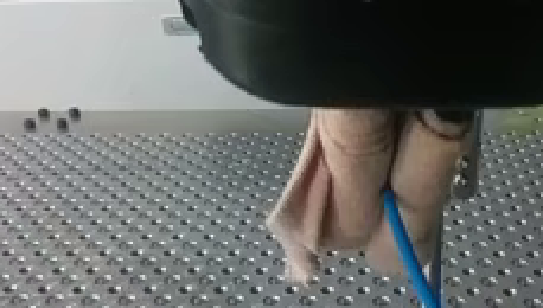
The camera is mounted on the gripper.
I'd like the distance from the camera to point (62, 15). Tell me briefly. Answer: Estimated at 113.7 cm.
Check which of point (273, 183) and point (13, 88) is farther from the camera. Tell me briefly. Answer: The more distant is point (13, 88).
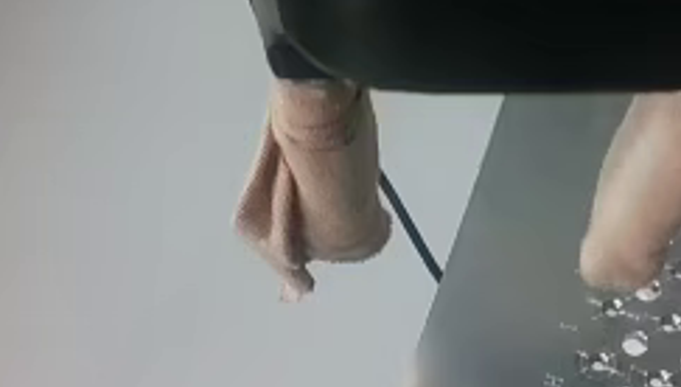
I'd like the distance from the camera to point (177, 293). Tell me briefly. Answer: Estimated at 112.0 cm.
Check which of point (458, 301) and point (256, 346) is farther from the camera. Tell me briefly. Answer: The more distant is point (256, 346).
